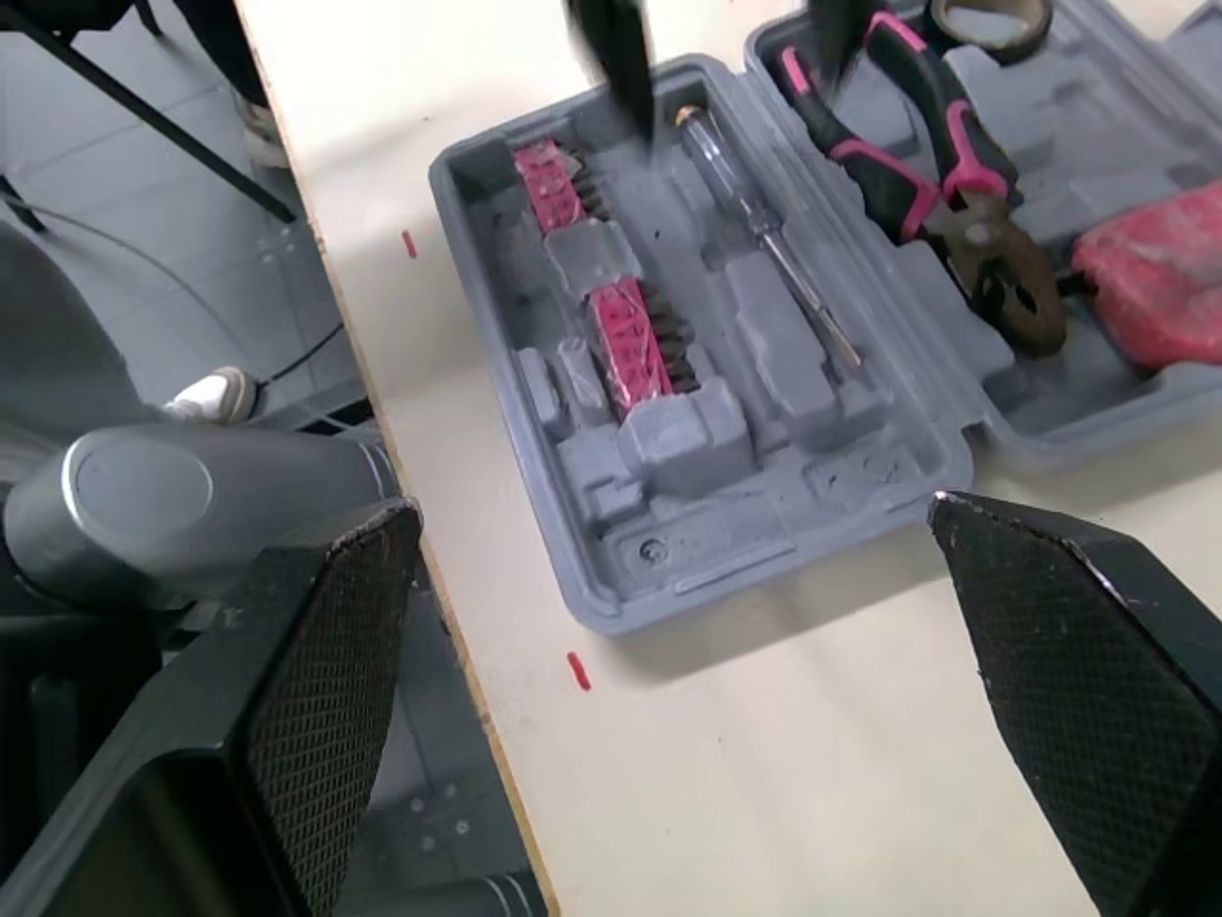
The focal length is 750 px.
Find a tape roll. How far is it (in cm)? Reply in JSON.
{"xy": [978, 27], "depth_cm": 28.0}
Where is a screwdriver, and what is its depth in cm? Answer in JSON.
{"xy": [722, 172], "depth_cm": 27.0}
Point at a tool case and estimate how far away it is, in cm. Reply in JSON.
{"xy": [684, 501], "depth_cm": 22.2}
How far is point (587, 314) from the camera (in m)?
0.25
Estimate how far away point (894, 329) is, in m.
0.22
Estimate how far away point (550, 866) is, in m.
0.20
